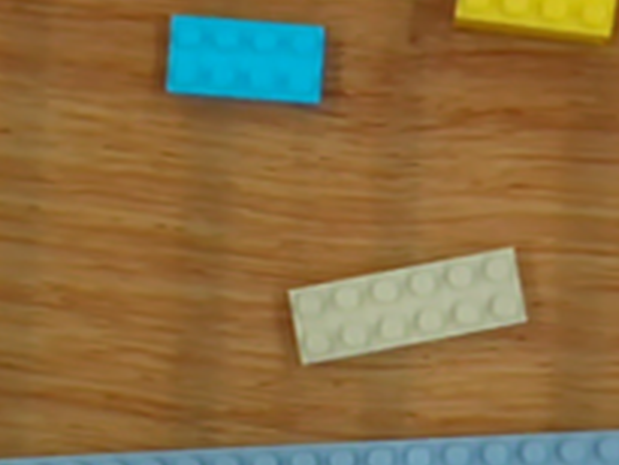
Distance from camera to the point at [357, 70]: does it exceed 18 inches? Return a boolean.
False

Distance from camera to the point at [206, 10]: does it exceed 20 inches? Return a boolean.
False

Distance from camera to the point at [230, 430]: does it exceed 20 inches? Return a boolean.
False

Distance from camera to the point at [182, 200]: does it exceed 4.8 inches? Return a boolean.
True

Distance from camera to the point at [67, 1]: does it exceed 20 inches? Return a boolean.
False

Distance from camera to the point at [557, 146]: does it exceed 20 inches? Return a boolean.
False

